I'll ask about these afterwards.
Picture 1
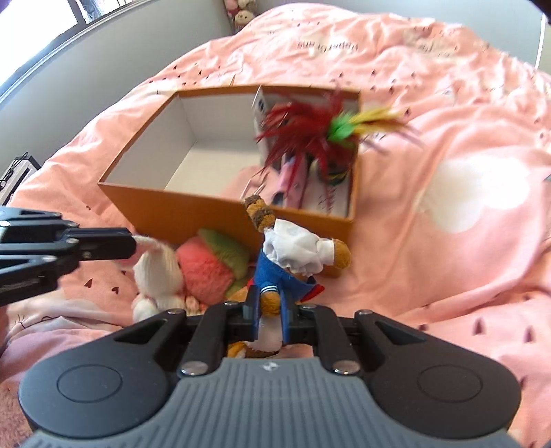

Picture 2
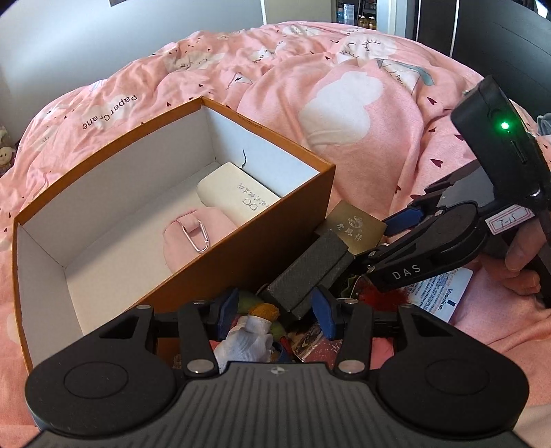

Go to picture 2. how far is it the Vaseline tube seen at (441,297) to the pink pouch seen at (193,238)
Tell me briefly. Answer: 9 inches
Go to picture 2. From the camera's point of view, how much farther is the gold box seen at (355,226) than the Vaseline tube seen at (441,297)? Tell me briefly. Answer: That's about 3 inches.
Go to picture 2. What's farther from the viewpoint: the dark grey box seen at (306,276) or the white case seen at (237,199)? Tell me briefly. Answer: The white case is deeper.
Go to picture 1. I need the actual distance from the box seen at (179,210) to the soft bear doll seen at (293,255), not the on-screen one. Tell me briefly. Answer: About 6 inches apart.
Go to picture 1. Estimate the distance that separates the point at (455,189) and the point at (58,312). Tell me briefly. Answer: roughly 17 inches
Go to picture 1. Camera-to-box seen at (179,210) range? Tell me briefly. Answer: It's roughly 10 inches from the lens.
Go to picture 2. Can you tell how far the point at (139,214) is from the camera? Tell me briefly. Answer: Somewhere near 13 inches.
